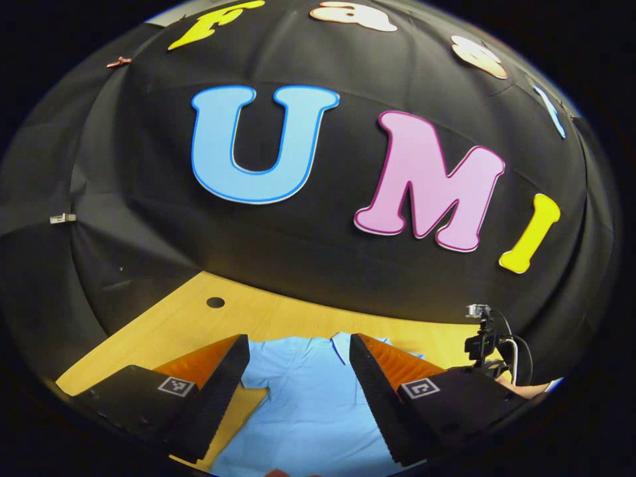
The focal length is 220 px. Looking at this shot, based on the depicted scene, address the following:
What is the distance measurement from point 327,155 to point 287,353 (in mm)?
486

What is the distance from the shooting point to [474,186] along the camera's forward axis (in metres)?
0.377

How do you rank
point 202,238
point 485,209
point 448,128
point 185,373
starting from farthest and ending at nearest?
point 202,238
point 485,209
point 448,128
point 185,373

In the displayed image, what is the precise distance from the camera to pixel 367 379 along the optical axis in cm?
9.5

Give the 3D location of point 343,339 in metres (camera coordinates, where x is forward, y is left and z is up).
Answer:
(0.495, -0.069, -0.295)

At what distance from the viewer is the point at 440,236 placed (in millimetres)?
444

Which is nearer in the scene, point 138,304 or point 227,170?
point 227,170

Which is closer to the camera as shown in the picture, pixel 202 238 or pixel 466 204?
pixel 466 204

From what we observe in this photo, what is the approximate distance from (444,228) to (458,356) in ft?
1.499

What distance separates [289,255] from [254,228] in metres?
0.115

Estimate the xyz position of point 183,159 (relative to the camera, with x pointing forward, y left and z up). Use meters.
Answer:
(0.395, 0.311, 0.213)

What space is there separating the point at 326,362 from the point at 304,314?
194 millimetres

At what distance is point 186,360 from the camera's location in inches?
3.41

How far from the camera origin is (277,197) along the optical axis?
1.413 feet

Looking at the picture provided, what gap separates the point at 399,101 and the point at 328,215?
12.77 inches

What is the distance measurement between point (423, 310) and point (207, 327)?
622 mm

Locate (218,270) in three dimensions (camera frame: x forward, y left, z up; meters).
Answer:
(0.625, 0.317, -0.116)

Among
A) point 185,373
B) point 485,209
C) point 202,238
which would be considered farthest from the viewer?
point 202,238

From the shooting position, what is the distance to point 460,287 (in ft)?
1.689

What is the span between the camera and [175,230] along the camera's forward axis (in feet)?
1.676

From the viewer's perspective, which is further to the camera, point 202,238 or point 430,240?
point 202,238

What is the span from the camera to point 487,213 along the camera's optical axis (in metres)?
0.401

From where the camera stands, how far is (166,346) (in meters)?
0.330
